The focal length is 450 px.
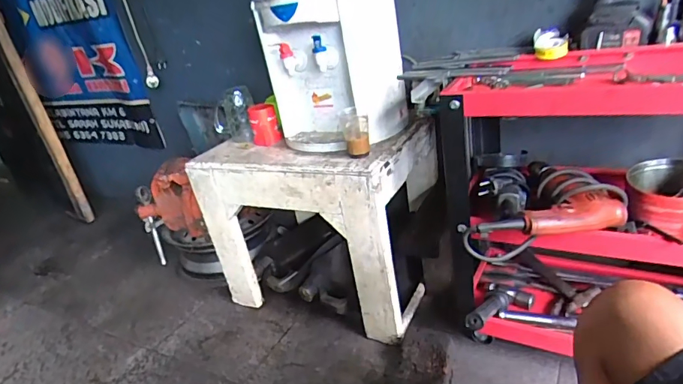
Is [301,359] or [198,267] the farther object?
[198,267]

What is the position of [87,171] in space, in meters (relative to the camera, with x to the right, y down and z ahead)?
(-1.161, -0.094, 2.035)

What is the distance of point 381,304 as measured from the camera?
94.5 centimetres

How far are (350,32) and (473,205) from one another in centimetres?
49.4

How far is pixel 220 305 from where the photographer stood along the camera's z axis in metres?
1.219

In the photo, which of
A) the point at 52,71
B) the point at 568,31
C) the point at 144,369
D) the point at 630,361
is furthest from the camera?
the point at 52,71

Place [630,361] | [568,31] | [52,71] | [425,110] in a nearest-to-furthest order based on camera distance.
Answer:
[630,361] → [425,110] → [568,31] → [52,71]

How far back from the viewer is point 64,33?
5.916 feet

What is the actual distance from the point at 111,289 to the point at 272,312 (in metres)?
0.586

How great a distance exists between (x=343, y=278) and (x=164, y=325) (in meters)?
0.497

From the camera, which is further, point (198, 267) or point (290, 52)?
point (198, 267)

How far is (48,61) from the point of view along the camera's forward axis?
6.401ft

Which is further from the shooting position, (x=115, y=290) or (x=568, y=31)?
(x=115, y=290)

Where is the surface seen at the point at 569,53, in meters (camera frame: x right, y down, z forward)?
(0.420, -0.255, 0.820)

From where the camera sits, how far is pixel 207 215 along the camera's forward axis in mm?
1124

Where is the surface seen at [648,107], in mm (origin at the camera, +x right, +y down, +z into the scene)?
(404, -111, 585)

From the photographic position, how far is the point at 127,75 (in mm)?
1690

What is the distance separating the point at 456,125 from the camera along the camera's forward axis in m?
0.745

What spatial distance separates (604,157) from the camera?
0.921 meters

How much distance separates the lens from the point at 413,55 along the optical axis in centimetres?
106.6

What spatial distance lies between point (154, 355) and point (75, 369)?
192 mm

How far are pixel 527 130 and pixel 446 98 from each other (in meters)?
0.291

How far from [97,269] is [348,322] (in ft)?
3.118
